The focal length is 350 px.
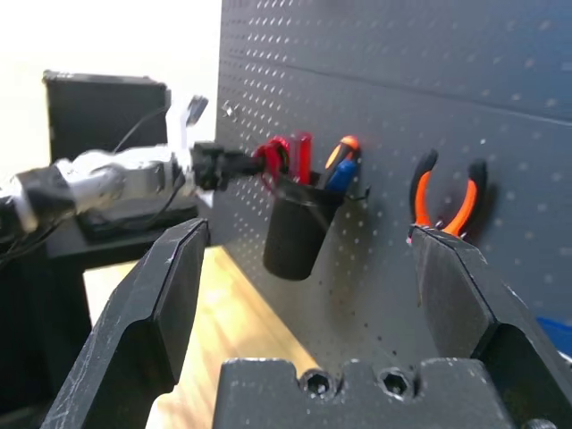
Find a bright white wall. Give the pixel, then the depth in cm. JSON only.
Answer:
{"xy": [108, 37], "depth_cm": 156.8}

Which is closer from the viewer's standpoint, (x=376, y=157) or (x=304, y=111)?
(x=376, y=157)

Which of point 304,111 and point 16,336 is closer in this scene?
point 304,111

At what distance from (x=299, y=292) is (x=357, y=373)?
1.714 feet

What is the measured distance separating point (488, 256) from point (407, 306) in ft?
0.372

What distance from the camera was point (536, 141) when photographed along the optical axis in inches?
10.19

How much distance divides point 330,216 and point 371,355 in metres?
0.195

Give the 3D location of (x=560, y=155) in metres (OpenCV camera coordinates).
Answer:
(0.199, -0.044, 0.247)

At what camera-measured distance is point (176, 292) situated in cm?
9.2

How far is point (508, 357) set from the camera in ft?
0.252

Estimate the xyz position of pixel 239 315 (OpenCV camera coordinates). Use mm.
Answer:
(-72, 177, 636)

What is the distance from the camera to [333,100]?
44.3 centimetres

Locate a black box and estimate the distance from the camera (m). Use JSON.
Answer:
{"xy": [103, 102], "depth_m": 1.585}

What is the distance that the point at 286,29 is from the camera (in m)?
0.509

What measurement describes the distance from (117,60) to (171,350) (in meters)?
1.863

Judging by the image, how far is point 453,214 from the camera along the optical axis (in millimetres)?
323

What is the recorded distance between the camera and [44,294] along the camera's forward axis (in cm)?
88.0

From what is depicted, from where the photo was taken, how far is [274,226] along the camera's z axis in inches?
15.43

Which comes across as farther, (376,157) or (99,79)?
(99,79)
